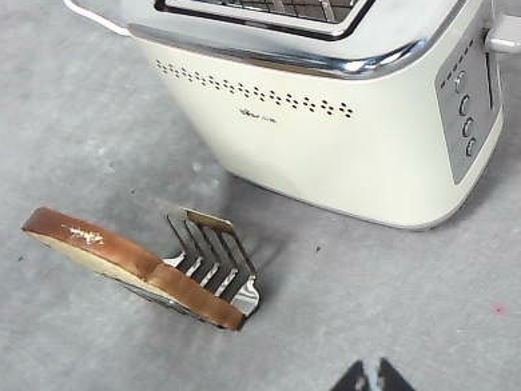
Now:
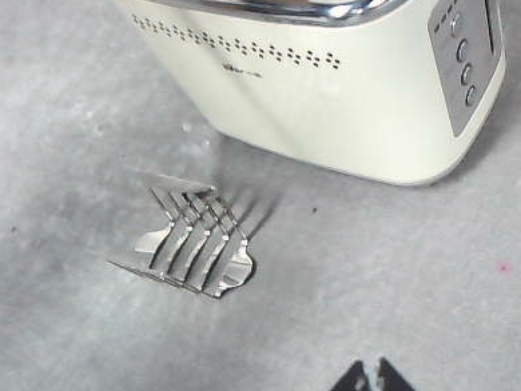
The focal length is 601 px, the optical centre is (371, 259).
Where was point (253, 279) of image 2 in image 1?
[257, 313]
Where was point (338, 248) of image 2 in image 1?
[340, 286]
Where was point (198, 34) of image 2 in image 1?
[219, 80]
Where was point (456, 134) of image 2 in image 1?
[456, 182]
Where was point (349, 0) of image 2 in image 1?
[363, 56]
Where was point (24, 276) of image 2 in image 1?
[29, 305]
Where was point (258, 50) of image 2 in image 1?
[275, 97]
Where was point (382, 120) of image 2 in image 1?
[388, 166]
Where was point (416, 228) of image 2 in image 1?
[415, 270]
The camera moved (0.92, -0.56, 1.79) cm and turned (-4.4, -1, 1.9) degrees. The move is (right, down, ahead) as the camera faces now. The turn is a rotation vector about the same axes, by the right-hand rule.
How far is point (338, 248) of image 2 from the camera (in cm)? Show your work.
Match in image 1: (340, 286)
Lens distortion: small
Corrected for the turn = (340, 286) rotated by (4.4, 1, -1.9) degrees = (351, 241)
Parallax in x = 351 - 338 = 13 px
Pixels from centre = 351 - 371 = -20 px
Depth = (focal length * move right - pixels from centre * move ahead) / parallax = (601 * 0.92 - (-20) * 1.79) / 13 = (552.92 - (-35.8)) / 13 = 588.72 / 13 = 45.3 cm
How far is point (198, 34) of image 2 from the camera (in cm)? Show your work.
Match in image 1: (219, 80)
Lens distortion: small
Corrected for the turn = (219, 80) rotated by (4.4, 1, -1.9) degrees = (220, 35)
Parallax in x = 220 - 198 = 22 px
Pixels from centre = 220 - 371 = -151 px
Depth = (focal length * move right - pixels from centre * move ahead) / parallax = (601 * 0.92 - (-151) * 1.79) / 22 = (552.92 - (-270.29)) / 22 = 823.21 / 22 = 37.4 cm
